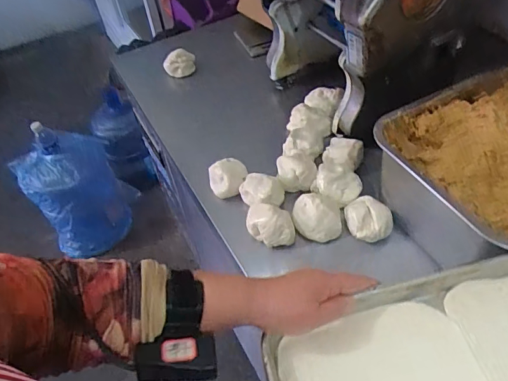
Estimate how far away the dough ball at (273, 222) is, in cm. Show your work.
Opposite edges: (245, 226), (294, 227)
Physical size ≈ 7.5 cm
Size in the image = √((294 - 245)² + (227 - 226)²) = 49 px
Focal length ≈ 420 px
Depth = focal length · physical size / size in the image = 420 · 7.5 / 49 = 64.3 cm
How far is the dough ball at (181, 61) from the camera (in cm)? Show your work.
Opposite edges: (163, 63), (195, 63)
Physical size ≈ 7.6 cm
Size in the image = 195 - 163 = 32 px
Depth = focal length · physical size / size in the image = 420 · 7.6 / 32 = 99.8 cm
